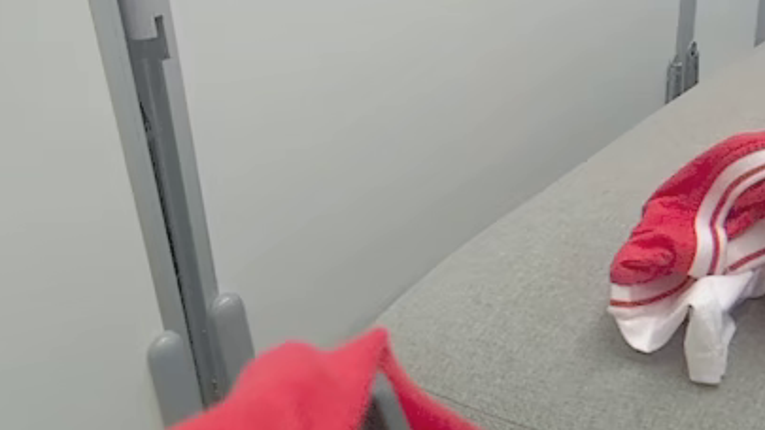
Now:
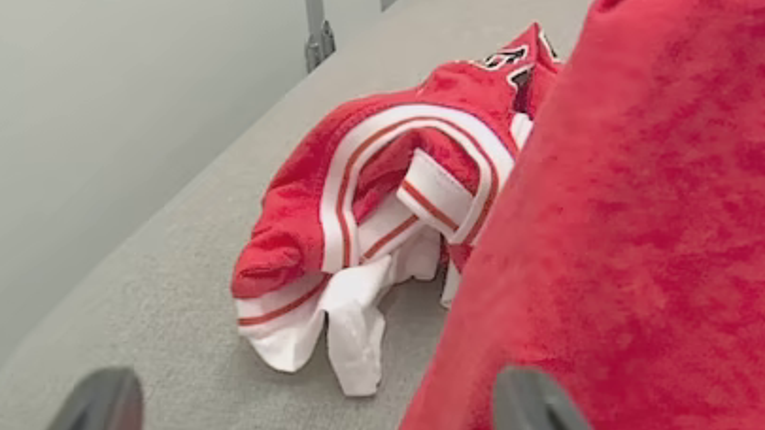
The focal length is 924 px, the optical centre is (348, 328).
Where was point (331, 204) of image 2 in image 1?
[706, 219]
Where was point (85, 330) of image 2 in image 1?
[465, 290]
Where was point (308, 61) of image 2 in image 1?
[672, 79]
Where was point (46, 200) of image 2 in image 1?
[414, 177]
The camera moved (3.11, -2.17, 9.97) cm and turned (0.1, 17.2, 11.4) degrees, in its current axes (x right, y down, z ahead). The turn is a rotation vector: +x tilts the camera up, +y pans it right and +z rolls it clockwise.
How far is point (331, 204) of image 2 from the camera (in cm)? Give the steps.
Match in image 1: (706, 219)
Lens distortion: small
Corrected for the turn = (706, 219) rotated by (-0.1, -17.2, -11.4) degrees = (388, 190)
Parallax in x = 388 − 331 = 57 px
Pixels from centre = 388 − 348 = 40 px
Depth = (focal length × move right − pixels from centre × move ahead) / parallax = (924 × 3.11 − 40 × 9.97) / 57 = (2873.64 − 398.8) / 57 = 2474.84 / 57 = 43.4 cm
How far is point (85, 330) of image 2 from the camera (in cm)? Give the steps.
Match in image 1: (465, 290)
Lens distortion: small
Corrected for the turn = (465, 290) rotated by (-0.1, -17.2, -11.4) degrees = (177, 297)
Parallax in x = 177 − 85 = 92 px
Pixels from centre = 177 − 348 = -171 px
Depth = (focal length × move right − pixels from centre × move ahead) / parallax = (924 × 3.11 − (-171) × 9.97) / 92 = (2873.64 − (-1704.87)) / 92 = 4578.51 / 92 = 49.8 cm
